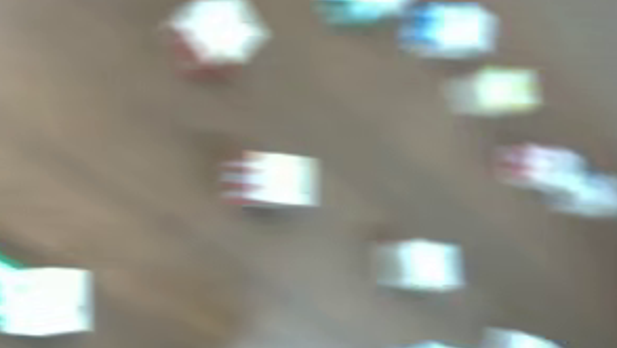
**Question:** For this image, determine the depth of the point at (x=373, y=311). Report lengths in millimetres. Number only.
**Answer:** 500

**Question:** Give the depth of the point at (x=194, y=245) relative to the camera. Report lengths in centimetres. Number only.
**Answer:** 40.1

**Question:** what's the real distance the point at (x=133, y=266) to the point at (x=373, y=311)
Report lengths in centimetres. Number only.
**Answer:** 19.8

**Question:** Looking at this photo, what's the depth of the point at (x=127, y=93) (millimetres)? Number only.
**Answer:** 380

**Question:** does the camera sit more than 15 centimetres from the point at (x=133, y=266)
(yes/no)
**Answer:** Yes

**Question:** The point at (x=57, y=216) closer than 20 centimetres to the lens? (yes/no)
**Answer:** No

